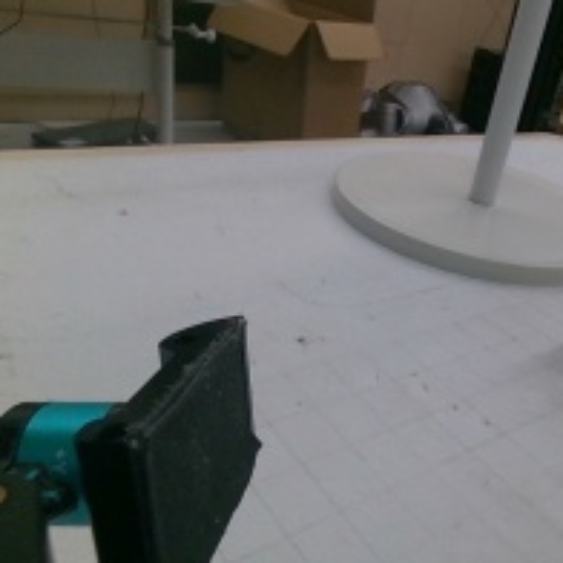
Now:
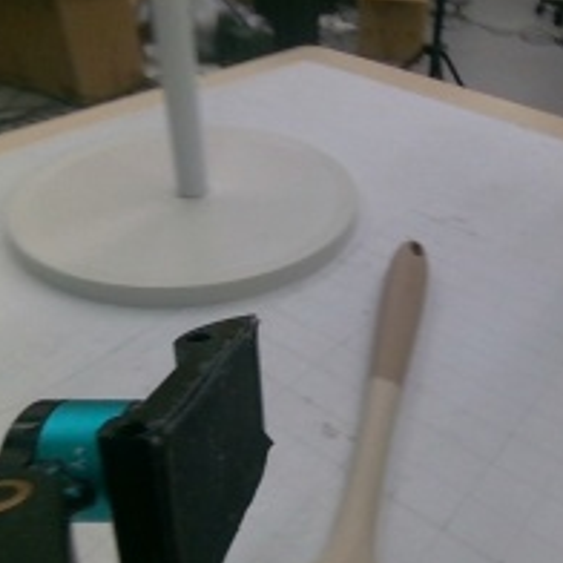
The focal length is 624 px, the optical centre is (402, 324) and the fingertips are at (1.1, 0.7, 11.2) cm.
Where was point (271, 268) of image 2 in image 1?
[556, 266]
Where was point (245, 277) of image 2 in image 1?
[535, 266]
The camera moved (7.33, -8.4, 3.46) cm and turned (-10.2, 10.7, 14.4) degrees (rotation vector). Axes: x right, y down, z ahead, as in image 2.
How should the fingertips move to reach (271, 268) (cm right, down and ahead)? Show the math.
Match in image 1: (556, 266)
Lens distortion: small
Without the rotation = (556, 266) rotated by (10.2, -10.7, -14.4) degrees = (407, 132)
Parallax in x = 407 - 271 = 136 px
Pixels from centre = 407 - 402 = 5 px
Depth = (focal length * move right - pixels from centre * move ahead) / parallax = (624 * 7.33 - 5 * 3.46) / 136 = (4573.92 - 17.3) / 136 = 4556.62 / 136 = 33.5 cm
Right of the camera = (x - centre x) * depth / focal length = (271 - 402) * 33.5 / 624 = -7.0 cm
Down from the camera = (y - centre y) * depth / focal length = (268 - 324) * 33.5 / 624 = -3.0 cm
Offset = (right, down, depth) - fingertips = (-7.0, -3.0, 33.5) - (1.1, 0.7, 11.2) = (-8.1, -3.7, 22.3) cm
Between the fingers? no
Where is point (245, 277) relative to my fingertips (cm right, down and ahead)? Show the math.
Match in image 1: (535, 266)
Lens distortion: small
Without the rotation = (535, 266) rotated by (10.2, -10.7, -14.4) degrees = (387, 136)
Parallax in x = 387 - 245 = 142 px
Pixels from centre = 387 - 402 = -15 px
Depth = (focal length * move right - pixels from centre * move ahead) / parallax = (624 * 7.33 - (-15) * 3.46) / 142 = (4573.92 - (-51.9)) / 142 = 4625.82 / 142 = 32.6 cm
Right of the camera = (x - centre x) * depth / focal length = (245 - 402) * 32.6 / 624 = -8.2 cm
Down from the camera = (y - centre y) * depth / focal length = (277 - 324) * 32.6 / 624 = -2.5 cm
Offset = (right, down, depth) - fingertips = (-8.2, -2.5, 32.6) - (1.1, 0.7, 11.2) = (-9.3, -3.2, 21.4) cm
Between the fingers? no
